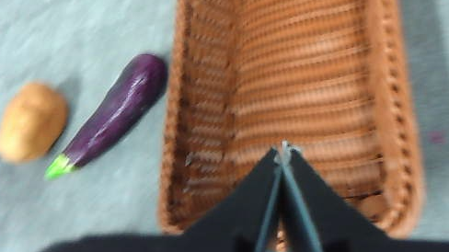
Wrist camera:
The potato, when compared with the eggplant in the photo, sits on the left.
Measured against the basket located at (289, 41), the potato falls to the left in the image.
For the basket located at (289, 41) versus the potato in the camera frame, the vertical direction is up.
